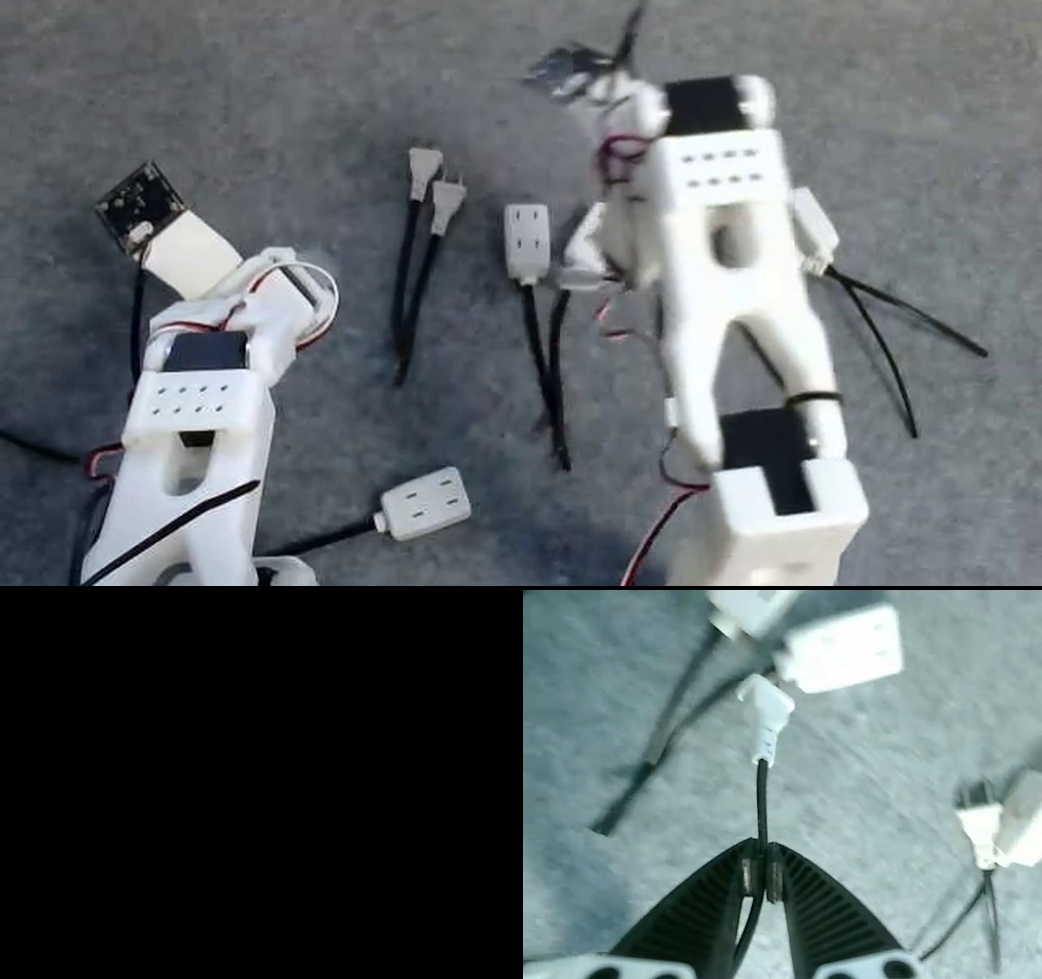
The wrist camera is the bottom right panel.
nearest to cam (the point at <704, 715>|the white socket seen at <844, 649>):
The white socket seen at <844, 649>.
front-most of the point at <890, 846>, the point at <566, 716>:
The point at <566, 716>.
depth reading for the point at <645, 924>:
86 mm.
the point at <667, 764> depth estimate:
208 mm.
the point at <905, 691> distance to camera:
199 mm.
